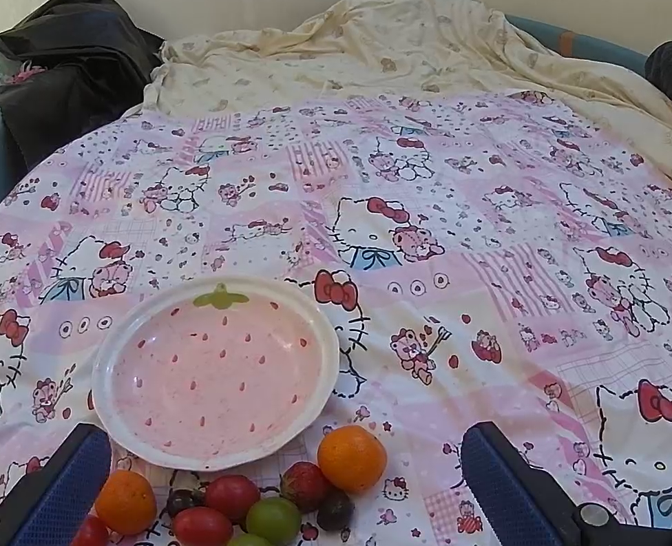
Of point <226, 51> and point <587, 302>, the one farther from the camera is point <226, 51>.
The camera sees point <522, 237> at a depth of 434 mm.
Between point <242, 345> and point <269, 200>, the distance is 233 mm.
